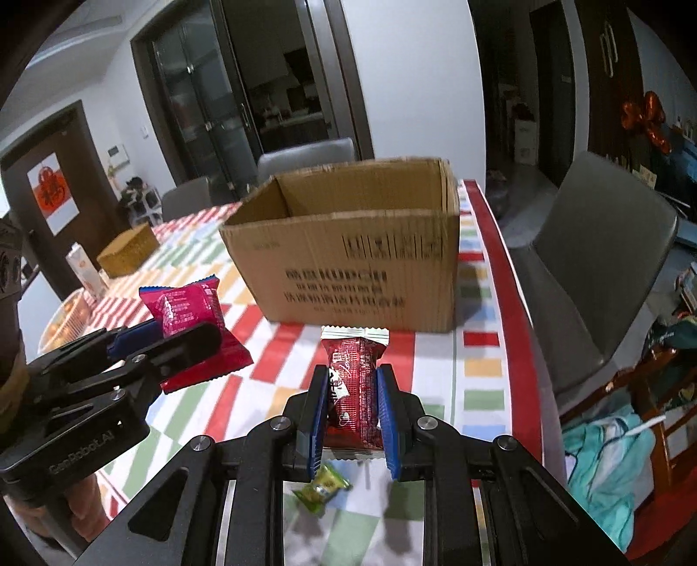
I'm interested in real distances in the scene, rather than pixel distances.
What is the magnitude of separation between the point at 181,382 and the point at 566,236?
79.5 centimetres

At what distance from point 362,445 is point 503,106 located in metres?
3.934

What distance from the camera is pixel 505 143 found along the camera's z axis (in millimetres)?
2633

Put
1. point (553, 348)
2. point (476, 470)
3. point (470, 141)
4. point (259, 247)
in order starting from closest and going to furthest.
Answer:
1. point (476, 470)
2. point (259, 247)
3. point (553, 348)
4. point (470, 141)

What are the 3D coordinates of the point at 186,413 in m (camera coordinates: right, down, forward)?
(-0.204, 0.140, 0.263)

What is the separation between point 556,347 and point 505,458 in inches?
23.21

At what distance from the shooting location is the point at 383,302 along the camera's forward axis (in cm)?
26.4

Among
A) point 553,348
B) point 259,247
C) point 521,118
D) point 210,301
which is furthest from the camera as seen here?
point 521,118

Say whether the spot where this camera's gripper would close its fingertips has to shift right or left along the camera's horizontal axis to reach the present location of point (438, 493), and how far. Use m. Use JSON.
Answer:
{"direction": "right", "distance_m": 0.019}

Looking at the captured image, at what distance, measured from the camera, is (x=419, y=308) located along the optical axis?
25.9cm

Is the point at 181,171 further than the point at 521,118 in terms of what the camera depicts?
No

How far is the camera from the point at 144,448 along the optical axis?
0.228 meters

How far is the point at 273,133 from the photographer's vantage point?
2.981 meters

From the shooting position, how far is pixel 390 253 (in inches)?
8.53

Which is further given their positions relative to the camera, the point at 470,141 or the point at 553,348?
the point at 470,141

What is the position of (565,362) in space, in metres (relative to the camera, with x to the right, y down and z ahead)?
(0.463, 0.135, 0.437)

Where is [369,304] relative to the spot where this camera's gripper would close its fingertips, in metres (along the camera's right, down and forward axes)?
(0.016, -0.032, 0.142)

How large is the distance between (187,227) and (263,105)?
3.508m

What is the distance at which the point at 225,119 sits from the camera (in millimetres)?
1328

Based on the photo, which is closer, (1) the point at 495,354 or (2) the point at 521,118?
(1) the point at 495,354

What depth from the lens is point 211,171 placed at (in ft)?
5.414

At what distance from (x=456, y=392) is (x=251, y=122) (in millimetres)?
1769

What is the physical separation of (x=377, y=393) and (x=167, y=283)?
1.923 feet

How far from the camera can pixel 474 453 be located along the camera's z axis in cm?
6.5

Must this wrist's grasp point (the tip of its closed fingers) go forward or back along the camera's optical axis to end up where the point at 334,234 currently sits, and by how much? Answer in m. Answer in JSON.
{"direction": "forward", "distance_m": 0.086}

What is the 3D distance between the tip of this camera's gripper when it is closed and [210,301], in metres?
0.087

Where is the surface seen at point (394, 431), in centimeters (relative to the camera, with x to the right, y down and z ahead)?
(1.3, 4.0, 7.3)
